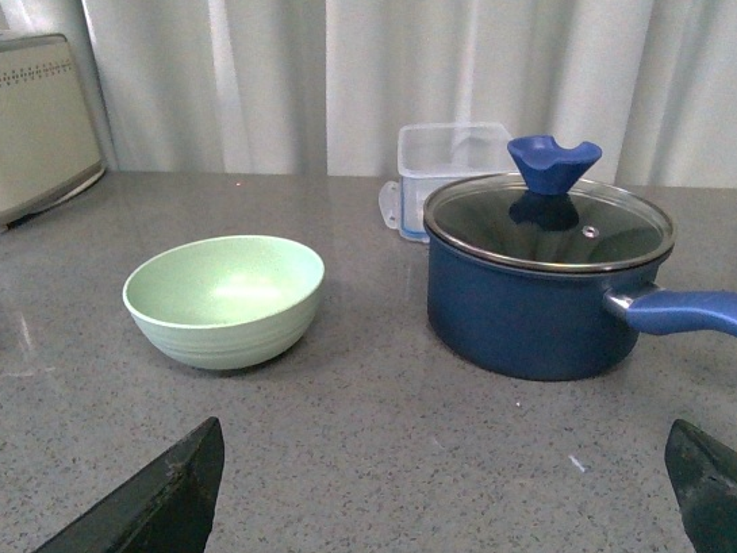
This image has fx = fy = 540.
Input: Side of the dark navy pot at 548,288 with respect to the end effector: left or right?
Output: Right
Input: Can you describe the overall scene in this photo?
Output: A pale green bowl and a dark blue pot with a glass lid sit on a speckled grey surface, with a clear plastic container behind the pot. A cream-coloured object stands at the left edge, and a white curtain hangs in the background. Two dark gripper fingers show at the bottom left and right.
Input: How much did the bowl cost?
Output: The photo can't show that.
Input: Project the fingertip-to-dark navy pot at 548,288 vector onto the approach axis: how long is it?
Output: 20.1 centimetres
